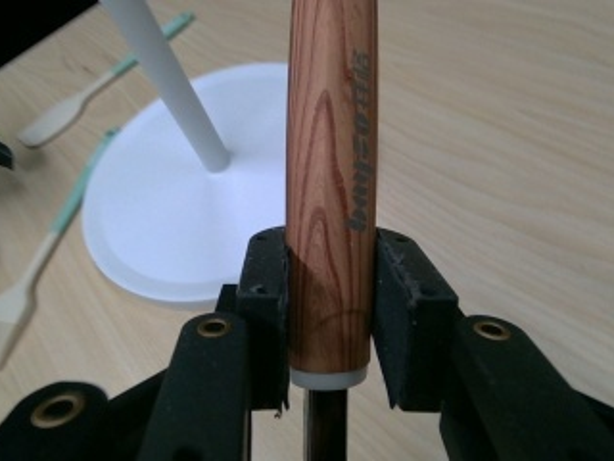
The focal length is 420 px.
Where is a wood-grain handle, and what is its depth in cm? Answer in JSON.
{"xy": [334, 27], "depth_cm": 8.7}
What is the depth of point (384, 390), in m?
0.197
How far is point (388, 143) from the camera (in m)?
0.277
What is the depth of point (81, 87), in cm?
41.2
